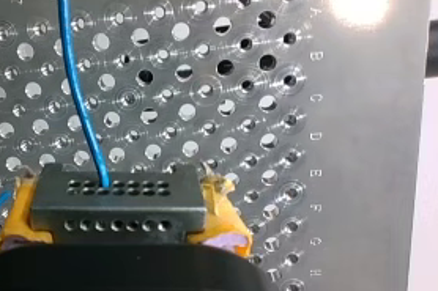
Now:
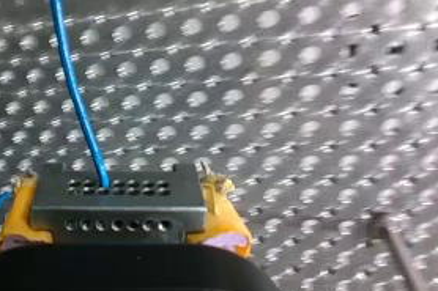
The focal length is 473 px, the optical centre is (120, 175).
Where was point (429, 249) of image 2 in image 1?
hidden
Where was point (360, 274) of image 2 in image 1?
out of view
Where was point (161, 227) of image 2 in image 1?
moved
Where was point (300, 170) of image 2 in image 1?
hidden
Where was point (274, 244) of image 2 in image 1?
hidden
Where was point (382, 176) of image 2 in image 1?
hidden
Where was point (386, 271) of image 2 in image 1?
hidden
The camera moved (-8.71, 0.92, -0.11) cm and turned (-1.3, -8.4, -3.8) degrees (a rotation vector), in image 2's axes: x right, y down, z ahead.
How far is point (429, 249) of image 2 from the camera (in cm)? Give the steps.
Match in image 1: hidden, so can't triangulate
Depth by eye ≈ 28.6 cm
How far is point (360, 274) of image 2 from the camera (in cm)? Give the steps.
Match in image 1: out of view, so can't triangulate
Depth by eye ≈ 30.3 cm
